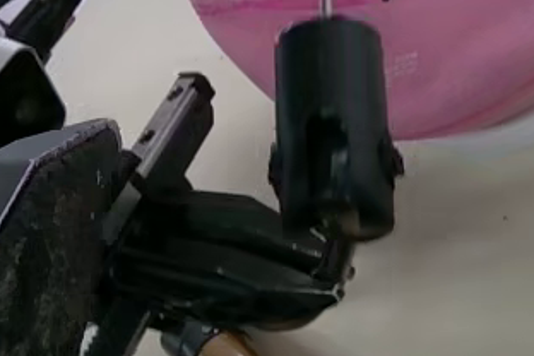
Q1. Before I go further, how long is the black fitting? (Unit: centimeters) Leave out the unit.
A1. 3.6

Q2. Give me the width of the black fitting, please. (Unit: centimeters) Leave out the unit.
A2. 1.8

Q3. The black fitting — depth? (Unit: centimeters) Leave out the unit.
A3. 10.6

